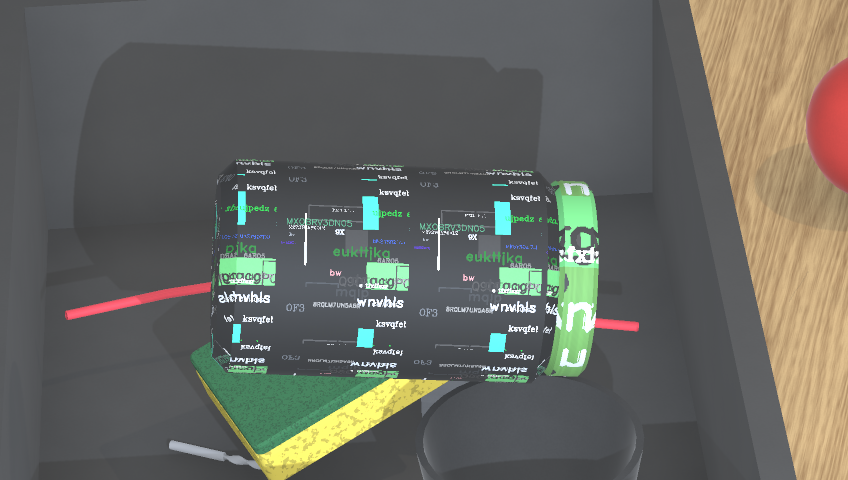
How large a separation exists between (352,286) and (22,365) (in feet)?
0.557

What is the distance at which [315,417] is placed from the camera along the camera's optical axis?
1532 mm

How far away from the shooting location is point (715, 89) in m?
1.813

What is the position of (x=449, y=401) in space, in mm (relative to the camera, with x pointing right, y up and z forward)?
(10, -63, 1485)

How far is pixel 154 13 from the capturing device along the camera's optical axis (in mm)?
1669

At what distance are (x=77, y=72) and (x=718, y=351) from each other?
0.349m

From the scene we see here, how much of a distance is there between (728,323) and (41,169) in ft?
1.278

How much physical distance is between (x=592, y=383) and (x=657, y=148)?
234mm

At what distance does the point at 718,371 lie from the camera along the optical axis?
4.912 ft

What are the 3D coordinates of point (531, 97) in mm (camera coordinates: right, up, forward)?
(48, 63, 1705)

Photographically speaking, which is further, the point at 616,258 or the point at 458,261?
the point at 616,258

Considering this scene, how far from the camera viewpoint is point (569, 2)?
1.678 meters

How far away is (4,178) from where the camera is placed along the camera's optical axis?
5.096 ft

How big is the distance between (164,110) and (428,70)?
0.389 ft

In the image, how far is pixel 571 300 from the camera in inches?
56.88

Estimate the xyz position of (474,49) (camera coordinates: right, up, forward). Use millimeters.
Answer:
(22, 84, 1689)

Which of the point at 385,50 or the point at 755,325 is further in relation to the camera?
the point at 385,50

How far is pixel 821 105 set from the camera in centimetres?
170.7

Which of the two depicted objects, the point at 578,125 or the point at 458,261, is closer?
the point at 458,261

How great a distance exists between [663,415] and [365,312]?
210 millimetres

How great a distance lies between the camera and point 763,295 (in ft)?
5.493
